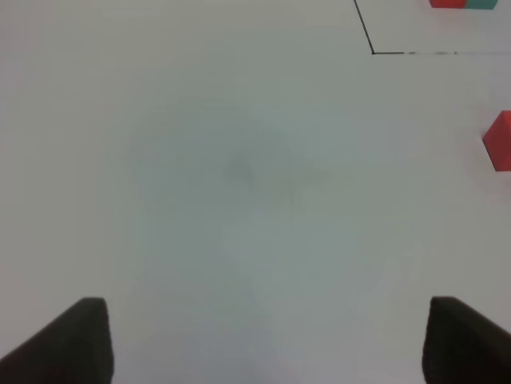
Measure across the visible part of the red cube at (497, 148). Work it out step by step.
Actual span ≈ 4.7 cm
Edges: (497, 118), (497, 170)
Span in the image = 170 - 118 = 52 px
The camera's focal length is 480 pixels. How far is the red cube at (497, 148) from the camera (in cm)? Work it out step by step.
Depth = focal length * actual span / span in the image = 480 * 4.7 / 52 = 43.4 cm
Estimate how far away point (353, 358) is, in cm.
34.2
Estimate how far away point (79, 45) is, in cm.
50.3
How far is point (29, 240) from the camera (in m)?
0.379
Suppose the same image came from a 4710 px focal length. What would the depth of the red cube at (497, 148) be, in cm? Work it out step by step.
Depth = focal length * actual span / span in the image = 4710 * 4.7 / 52 = 425.7 cm
